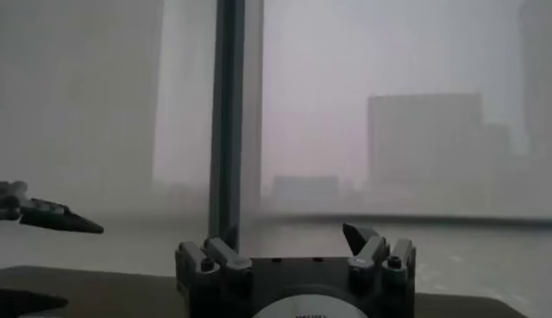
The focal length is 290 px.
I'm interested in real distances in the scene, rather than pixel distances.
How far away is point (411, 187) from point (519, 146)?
1.018 feet

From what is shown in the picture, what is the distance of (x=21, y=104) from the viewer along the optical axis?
104.9 cm

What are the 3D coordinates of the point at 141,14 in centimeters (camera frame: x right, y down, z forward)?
(-49.4, -54.1, 102.1)

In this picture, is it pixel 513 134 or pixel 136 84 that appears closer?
pixel 513 134

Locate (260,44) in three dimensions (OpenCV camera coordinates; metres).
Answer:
(-0.058, -0.400, 0.952)

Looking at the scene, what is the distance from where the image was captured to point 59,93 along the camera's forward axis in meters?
1.032

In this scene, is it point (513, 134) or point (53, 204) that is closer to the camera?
point (53, 204)

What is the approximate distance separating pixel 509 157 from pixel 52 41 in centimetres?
158.4

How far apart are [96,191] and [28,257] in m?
0.324

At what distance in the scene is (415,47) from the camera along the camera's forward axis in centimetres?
86.9

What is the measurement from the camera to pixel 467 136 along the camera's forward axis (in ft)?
2.666

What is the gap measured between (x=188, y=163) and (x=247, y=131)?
0.225 m

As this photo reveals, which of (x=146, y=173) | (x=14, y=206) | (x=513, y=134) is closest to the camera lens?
(x=14, y=206)

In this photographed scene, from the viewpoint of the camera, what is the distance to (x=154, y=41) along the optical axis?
3.295 feet

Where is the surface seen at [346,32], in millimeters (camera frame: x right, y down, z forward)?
(220, -422, 911)

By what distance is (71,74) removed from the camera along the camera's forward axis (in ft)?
3.392

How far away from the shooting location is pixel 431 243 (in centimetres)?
79.3

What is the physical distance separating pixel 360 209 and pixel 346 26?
0.583 metres

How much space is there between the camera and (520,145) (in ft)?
2.573

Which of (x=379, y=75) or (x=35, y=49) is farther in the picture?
(x=35, y=49)

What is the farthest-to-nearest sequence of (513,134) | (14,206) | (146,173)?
(146,173) > (513,134) > (14,206)

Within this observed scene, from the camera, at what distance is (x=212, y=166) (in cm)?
94.1

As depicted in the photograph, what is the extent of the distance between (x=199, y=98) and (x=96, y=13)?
0.534 m
